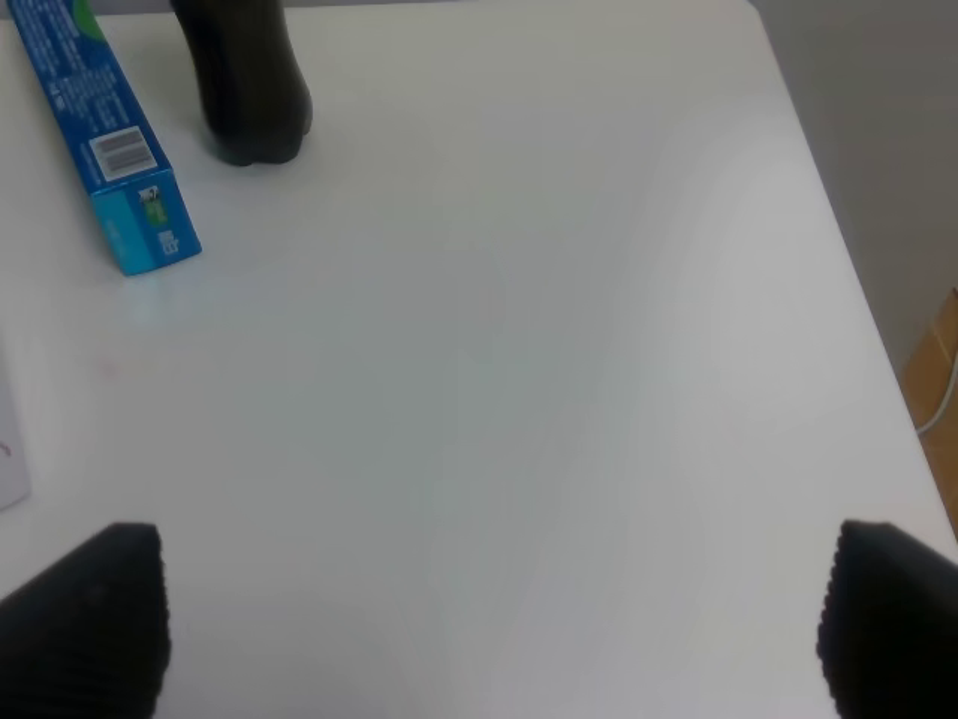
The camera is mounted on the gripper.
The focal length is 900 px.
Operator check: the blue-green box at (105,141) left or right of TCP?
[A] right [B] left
B
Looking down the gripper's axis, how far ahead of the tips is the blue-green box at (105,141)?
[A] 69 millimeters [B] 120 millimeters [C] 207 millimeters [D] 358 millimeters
D
